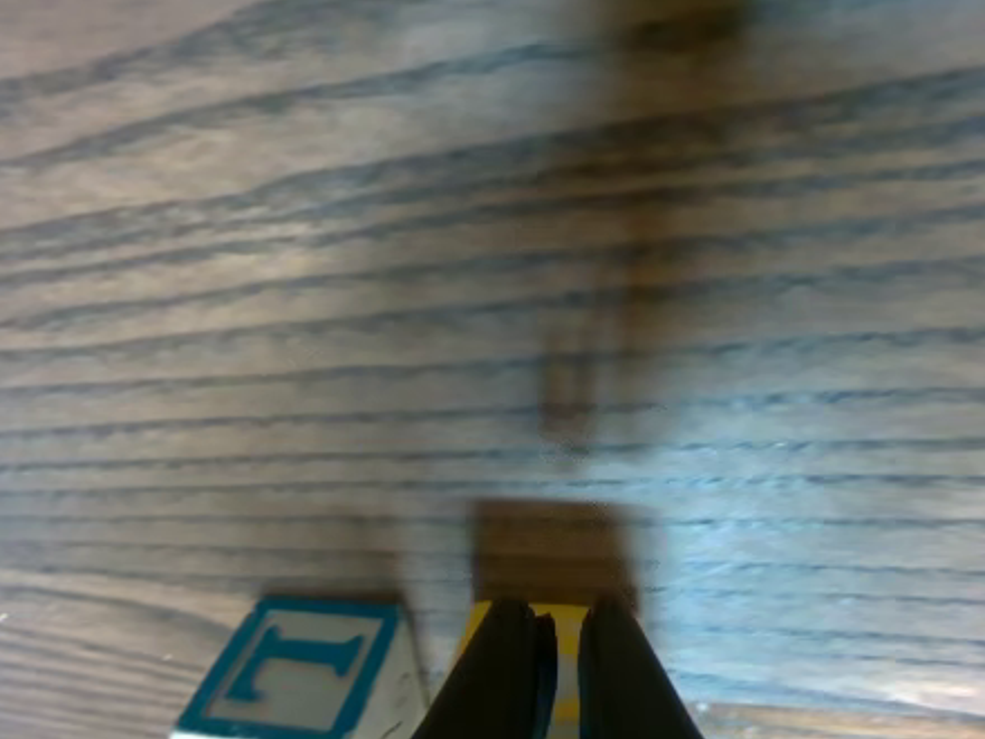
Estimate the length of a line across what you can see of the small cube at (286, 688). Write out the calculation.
True size ~ 3.9 cm
Endpoints: (200, 688), (421, 688)
Apparent size = 421 - 200 = 221 px
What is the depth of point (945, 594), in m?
0.11
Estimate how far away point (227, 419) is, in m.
0.12
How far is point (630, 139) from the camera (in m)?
0.09
